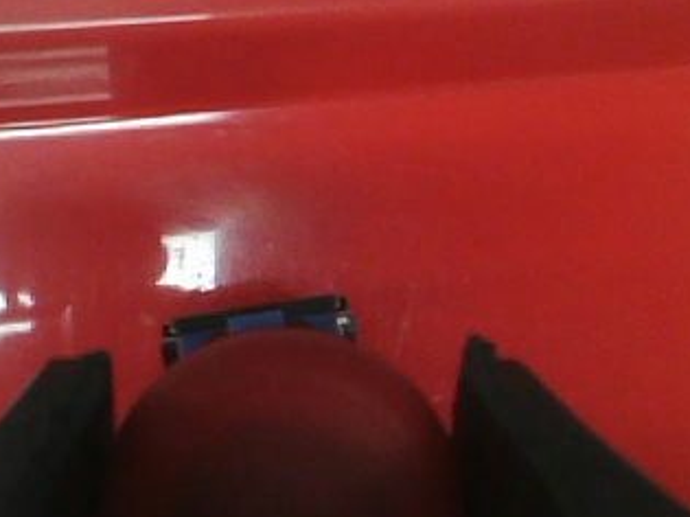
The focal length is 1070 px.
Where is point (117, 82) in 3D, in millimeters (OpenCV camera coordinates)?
(-43, -33, 200)

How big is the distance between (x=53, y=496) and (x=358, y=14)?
12.4 cm

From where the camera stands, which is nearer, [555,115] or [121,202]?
[121,202]

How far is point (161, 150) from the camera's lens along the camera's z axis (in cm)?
21.4

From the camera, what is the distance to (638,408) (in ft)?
0.78

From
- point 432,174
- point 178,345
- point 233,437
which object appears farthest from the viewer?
point 432,174

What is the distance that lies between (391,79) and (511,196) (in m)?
0.04

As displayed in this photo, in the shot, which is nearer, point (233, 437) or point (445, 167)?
point (233, 437)

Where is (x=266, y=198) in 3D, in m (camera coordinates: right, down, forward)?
(-0.016, -0.012, 0.218)

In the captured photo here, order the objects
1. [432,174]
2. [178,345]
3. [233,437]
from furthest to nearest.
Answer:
[432,174]
[178,345]
[233,437]

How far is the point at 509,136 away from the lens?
0.23 m

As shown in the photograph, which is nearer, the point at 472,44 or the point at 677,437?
the point at 472,44

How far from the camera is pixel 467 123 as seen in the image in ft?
0.75

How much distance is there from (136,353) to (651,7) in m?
0.12

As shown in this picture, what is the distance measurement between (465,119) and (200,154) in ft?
0.19

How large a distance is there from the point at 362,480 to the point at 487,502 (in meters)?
0.01

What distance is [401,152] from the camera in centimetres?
22.5

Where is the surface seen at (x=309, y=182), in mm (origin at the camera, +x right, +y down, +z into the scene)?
(-7, -16, 221)

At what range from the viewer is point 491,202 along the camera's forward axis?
0.23 metres

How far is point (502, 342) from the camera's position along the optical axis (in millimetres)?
232

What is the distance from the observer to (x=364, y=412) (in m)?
0.11

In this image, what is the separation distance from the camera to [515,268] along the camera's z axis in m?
0.23

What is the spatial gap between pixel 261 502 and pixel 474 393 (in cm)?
2.4
